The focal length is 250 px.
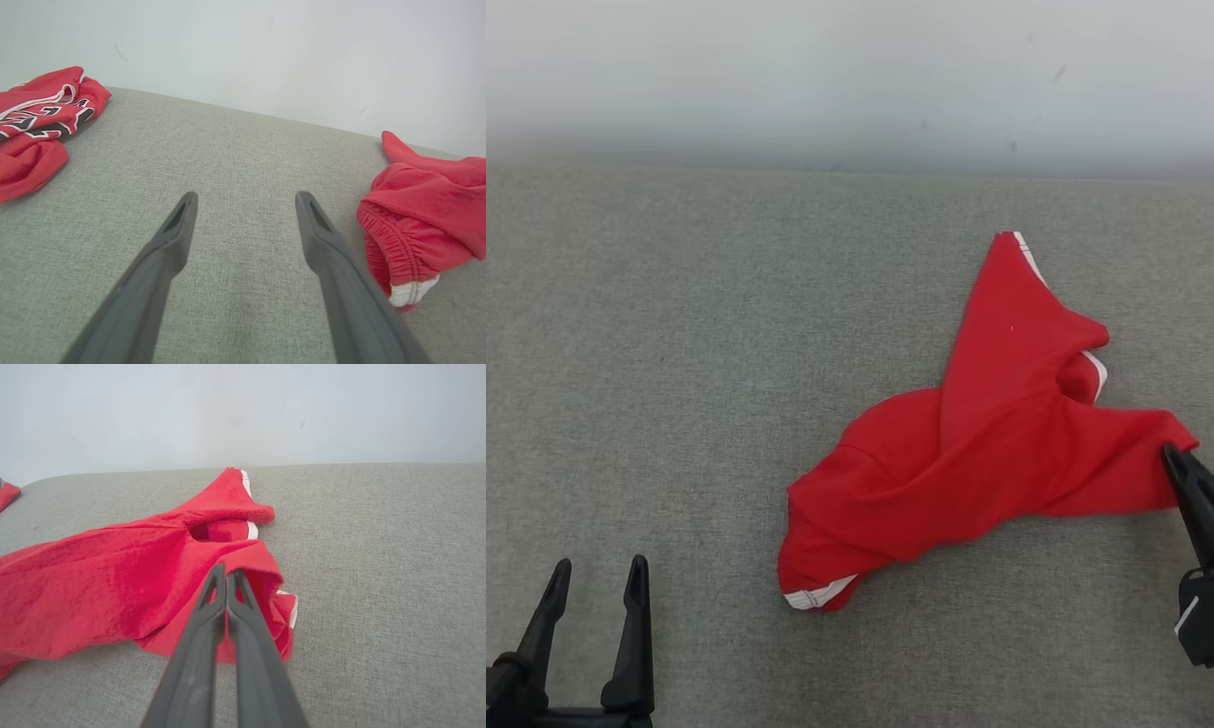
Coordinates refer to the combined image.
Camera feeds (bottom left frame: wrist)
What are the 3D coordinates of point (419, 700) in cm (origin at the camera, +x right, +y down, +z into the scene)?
(9.0, 7.8, 11.8)

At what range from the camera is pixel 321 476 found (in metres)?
0.300

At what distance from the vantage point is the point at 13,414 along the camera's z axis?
619 millimetres

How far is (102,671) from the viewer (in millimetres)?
161

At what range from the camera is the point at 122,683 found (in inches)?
6.04

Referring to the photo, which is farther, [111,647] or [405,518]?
[405,518]

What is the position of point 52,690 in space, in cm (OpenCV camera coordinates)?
(-13.5, 10.2, 16.0)

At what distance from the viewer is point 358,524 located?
219 mm

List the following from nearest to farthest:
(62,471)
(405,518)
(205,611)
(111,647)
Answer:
(205,611) → (111,647) → (405,518) → (62,471)

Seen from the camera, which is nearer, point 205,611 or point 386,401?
point 205,611

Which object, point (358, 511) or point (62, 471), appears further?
point (62, 471)

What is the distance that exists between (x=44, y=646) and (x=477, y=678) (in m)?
0.247

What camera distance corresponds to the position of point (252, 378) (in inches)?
16.61

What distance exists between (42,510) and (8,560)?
265 millimetres

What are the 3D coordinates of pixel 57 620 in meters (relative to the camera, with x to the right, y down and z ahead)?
(-0.114, 0.046, 0.144)

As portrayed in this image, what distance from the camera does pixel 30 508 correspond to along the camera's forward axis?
0.376 meters

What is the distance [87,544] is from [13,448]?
83.3 cm

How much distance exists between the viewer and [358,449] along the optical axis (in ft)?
1.444

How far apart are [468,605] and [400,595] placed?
38 mm

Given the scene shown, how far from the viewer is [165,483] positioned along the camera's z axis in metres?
0.353

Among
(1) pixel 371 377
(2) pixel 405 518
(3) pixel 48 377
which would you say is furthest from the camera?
(3) pixel 48 377

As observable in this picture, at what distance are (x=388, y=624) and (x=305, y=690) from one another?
0.214 feet

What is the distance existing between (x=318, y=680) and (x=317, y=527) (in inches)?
5.13
